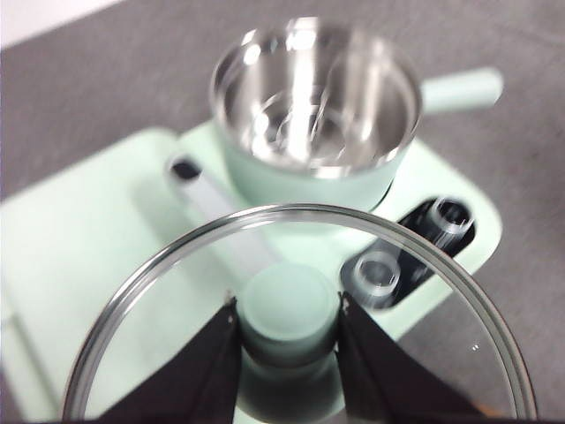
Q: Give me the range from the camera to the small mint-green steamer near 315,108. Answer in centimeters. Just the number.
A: 35.7
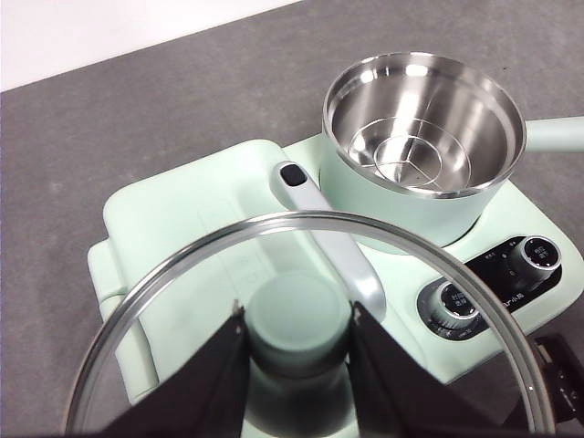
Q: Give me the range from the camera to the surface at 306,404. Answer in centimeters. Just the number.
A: 11.2
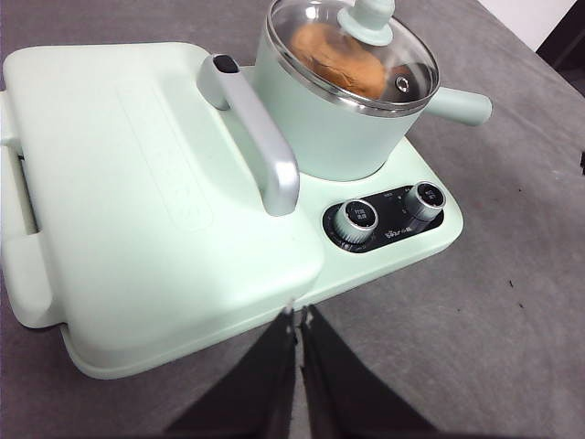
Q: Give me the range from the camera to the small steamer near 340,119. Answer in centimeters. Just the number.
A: 32.2
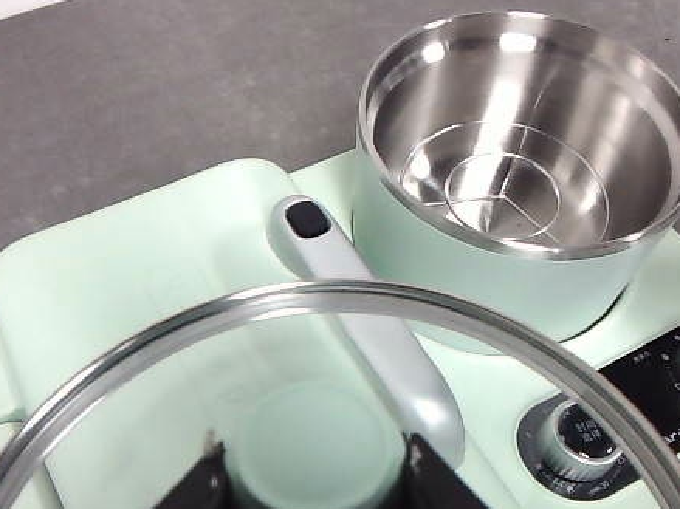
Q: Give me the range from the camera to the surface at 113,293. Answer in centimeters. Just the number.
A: 33.2
